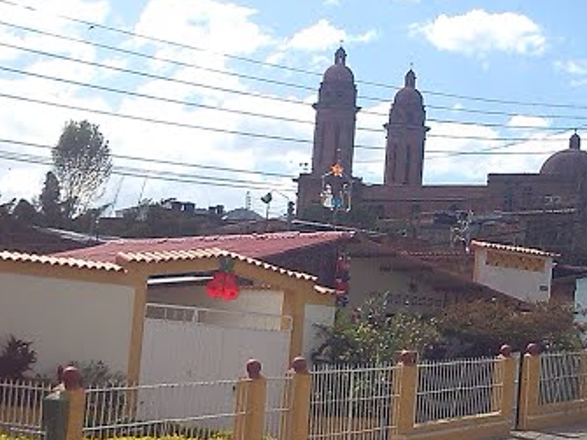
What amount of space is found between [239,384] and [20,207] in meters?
36.5

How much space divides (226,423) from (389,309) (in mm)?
13051

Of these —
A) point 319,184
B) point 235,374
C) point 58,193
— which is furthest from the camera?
point 319,184

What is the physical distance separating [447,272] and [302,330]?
882cm

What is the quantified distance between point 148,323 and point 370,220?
47898 millimetres

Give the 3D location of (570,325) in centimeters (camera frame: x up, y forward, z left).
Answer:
(-224, 3045, -584)

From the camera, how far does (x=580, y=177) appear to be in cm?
7373

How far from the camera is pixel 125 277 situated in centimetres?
2330

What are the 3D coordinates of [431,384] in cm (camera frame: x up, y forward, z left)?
(-247, 2185, -208)

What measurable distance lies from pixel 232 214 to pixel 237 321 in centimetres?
4605

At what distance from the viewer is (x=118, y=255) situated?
24.9m

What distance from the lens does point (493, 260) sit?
123 ft

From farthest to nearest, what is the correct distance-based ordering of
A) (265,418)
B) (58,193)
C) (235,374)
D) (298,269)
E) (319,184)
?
(319,184) → (58,193) → (298,269) → (235,374) → (265,418)

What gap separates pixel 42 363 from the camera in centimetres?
2358

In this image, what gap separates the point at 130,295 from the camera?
76.8ft

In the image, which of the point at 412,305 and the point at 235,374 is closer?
the point at 235,374

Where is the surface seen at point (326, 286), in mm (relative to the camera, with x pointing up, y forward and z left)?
(-1368, 30167, -699)

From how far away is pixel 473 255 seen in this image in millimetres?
36590

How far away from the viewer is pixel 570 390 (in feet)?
87.1

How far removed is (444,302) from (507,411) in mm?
10530

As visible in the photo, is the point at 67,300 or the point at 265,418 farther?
the point at 67,300

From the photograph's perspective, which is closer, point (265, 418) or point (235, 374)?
point (265, 418)

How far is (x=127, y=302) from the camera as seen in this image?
23417 millimetres
